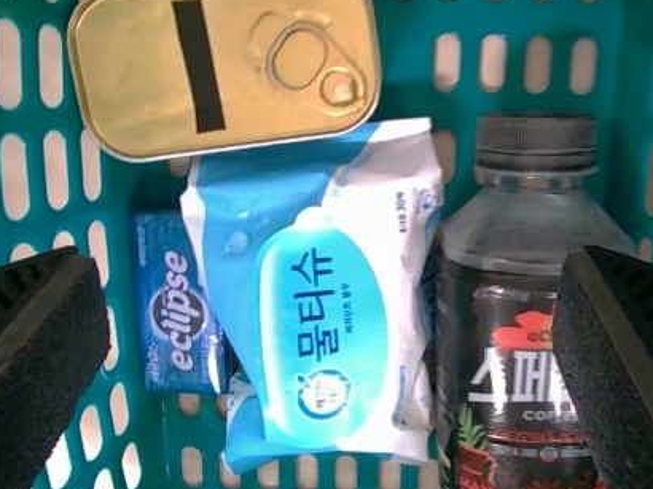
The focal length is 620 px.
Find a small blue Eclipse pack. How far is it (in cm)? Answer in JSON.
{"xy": [179, 301], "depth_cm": 24.8}
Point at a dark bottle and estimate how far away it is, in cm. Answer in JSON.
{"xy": [521, 395], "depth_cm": 20.0}
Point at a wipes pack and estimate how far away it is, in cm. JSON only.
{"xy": [327, 316], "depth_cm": 21.1}
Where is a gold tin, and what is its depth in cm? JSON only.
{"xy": [223, 59], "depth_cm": 20.4}
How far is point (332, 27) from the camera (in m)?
0.199
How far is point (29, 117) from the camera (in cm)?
19.4
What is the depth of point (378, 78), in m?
0.199
